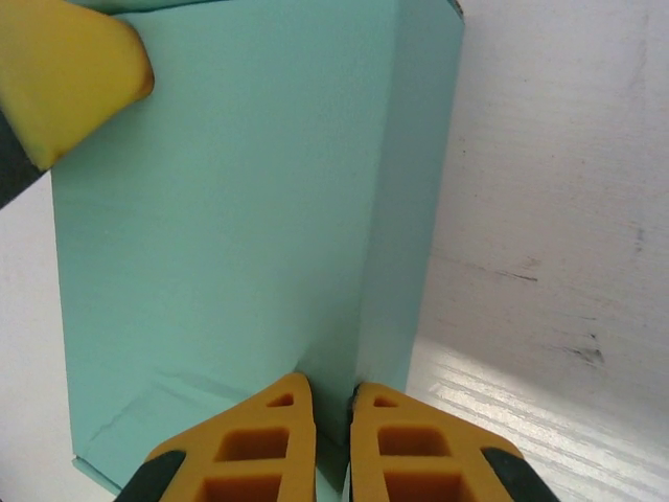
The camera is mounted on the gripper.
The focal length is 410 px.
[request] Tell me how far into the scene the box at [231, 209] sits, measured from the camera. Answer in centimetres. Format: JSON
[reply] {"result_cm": 8.7}
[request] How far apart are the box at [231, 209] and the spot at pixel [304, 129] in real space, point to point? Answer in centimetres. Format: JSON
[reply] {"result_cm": 2.4}
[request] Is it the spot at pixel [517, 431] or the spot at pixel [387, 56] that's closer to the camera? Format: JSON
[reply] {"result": "spot at pixel [387, 56]"}
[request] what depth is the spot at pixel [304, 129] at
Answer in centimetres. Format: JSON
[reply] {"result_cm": 7.6}
